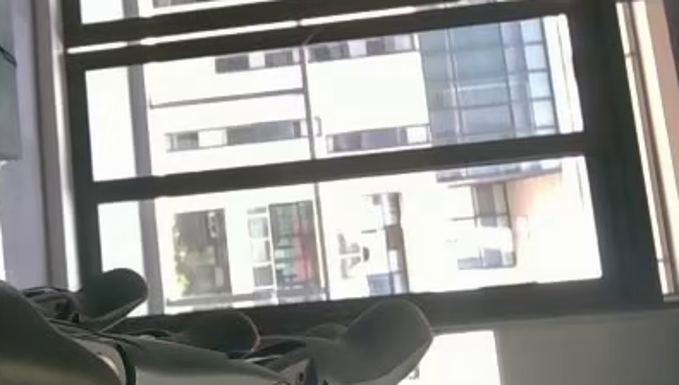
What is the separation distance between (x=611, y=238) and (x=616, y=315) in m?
0.292

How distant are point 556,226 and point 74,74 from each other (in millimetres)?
2056

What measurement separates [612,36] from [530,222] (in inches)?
31.02

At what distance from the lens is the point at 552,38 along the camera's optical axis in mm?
3007

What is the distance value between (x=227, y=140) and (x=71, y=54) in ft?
2.602

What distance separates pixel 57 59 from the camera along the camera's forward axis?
2984mm

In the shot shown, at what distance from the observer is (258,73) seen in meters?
3.053

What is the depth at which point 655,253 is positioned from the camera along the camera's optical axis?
2.925m

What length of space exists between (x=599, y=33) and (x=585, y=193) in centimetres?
62.4

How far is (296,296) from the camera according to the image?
2.979 meters

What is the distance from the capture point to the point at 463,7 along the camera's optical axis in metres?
3.031

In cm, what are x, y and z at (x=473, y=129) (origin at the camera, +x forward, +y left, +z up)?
(300.3, -51.3, 25.2)

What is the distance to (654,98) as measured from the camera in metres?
2.949

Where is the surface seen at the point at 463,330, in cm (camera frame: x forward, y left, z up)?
(284.6, -43.9, -50.2)

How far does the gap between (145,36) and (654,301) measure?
222.8cm

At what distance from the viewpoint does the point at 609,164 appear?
295.9 centimetres

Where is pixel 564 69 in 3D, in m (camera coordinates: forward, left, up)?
(2.999, -0.861, 0.485)

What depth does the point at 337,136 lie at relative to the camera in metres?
3.027
